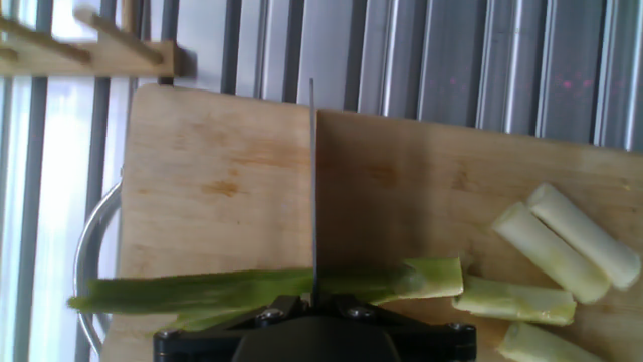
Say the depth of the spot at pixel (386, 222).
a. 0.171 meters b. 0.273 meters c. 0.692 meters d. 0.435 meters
b.
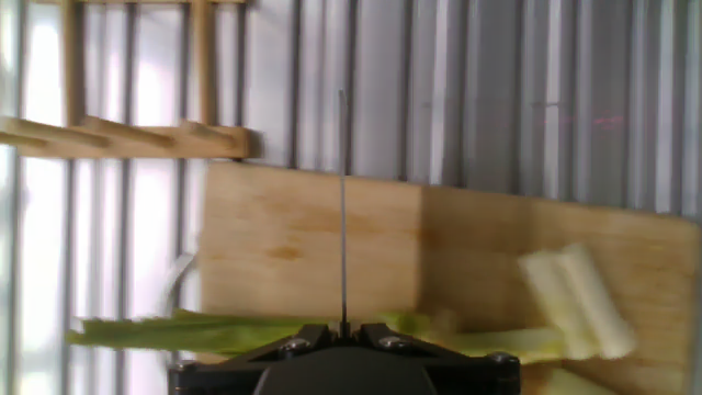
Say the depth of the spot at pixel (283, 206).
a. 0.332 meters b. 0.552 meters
a.
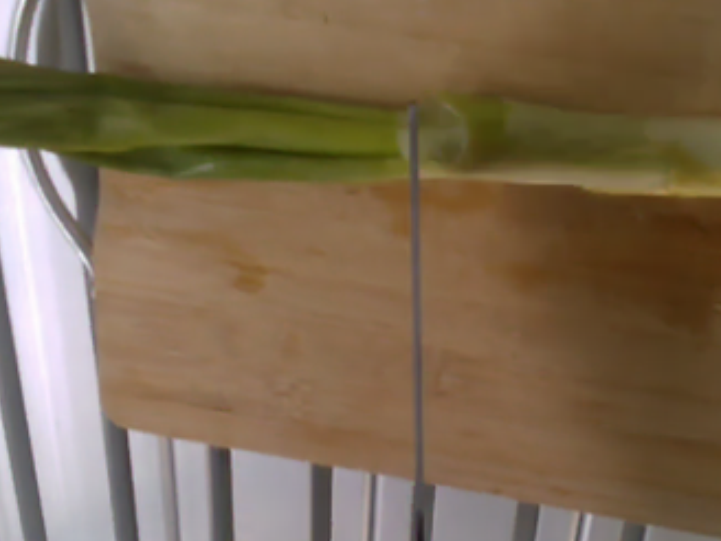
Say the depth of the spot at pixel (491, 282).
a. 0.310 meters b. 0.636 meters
a.
